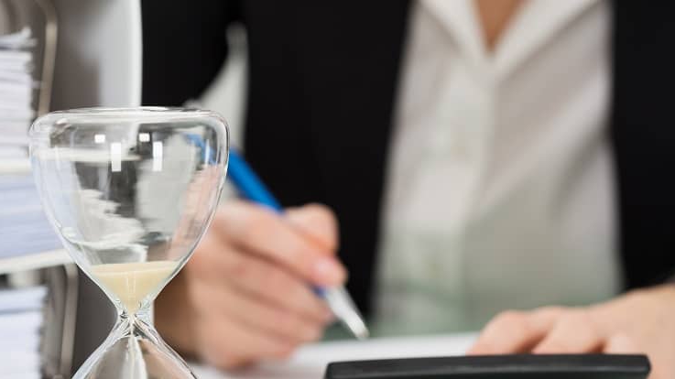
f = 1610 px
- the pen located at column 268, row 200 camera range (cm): 81.7
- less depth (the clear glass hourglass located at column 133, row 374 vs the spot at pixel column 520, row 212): clear glass hourglass located at column 133, row 374
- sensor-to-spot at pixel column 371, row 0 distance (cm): 106.7
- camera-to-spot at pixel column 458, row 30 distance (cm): 104.3
